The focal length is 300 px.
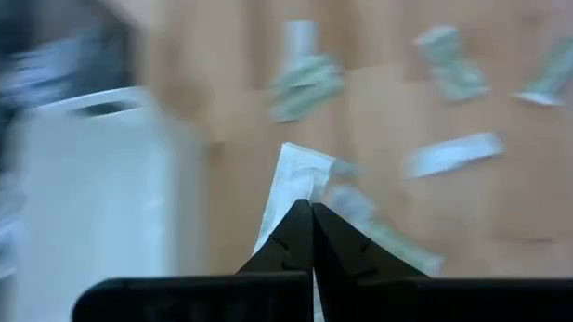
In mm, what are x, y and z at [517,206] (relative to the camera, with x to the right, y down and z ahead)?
(156, 31, 200)

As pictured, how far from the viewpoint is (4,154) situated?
33.1cm

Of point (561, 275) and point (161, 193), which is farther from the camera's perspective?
point (161, 193)

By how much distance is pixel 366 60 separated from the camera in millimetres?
248

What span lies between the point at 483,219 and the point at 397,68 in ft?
0.42

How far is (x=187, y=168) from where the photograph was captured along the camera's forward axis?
25.8 centimetres

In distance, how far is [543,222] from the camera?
0.20 m

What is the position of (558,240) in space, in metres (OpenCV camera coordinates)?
(0.175, 0.051, 0.191)

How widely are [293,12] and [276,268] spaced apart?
26.7cm

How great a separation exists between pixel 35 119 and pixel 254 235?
0.21 metres

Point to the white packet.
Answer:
(298, 178)

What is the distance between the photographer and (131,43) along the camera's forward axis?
33.4 centimetres

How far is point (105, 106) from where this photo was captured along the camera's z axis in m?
0.25

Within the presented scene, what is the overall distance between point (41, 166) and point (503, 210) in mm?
371

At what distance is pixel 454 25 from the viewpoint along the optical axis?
0.23 metres

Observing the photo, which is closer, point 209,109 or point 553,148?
point 553,148

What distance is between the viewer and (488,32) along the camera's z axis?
221 millimetres

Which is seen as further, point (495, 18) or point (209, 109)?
point (209, 109)
